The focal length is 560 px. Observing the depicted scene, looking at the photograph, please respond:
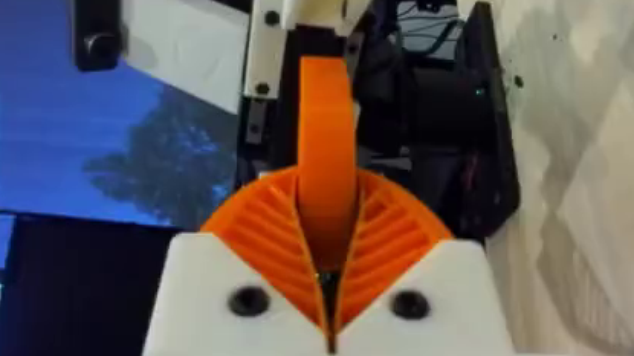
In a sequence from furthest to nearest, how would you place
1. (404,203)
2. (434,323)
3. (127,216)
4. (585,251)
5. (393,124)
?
(127,216), (393,124), (585,251), (404,203), (434,323)

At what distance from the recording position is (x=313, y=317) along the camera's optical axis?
0.476 ft

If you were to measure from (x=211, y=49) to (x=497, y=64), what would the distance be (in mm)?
245

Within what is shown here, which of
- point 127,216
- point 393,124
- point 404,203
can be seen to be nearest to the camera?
point 404,203

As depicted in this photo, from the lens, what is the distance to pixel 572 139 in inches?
13.08

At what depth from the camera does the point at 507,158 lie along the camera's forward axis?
0.412m

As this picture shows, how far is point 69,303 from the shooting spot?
1.563 meters

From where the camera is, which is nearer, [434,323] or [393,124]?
[434,323]

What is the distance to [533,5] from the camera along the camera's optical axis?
39.8cm

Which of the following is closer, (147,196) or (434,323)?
(434,323)

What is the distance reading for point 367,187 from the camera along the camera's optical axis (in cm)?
18.1

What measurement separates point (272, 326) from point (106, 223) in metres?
1.664

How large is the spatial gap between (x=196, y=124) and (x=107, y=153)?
15.33 inches

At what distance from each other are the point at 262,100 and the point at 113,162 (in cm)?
221.1

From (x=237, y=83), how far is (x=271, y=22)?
0.053m

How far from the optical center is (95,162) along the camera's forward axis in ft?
7.705

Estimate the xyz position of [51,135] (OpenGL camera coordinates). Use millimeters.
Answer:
(-1125, 182, -2356)

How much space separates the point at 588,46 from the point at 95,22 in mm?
298

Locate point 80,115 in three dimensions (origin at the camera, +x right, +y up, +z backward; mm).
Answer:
(-1025, 272, -2405)

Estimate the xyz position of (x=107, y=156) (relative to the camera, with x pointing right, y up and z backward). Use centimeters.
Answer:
(-88.6, 9.2, -236.3)

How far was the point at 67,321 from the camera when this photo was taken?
1543mm

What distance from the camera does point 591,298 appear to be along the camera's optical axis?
302mm

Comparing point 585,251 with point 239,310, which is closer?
point 239,310
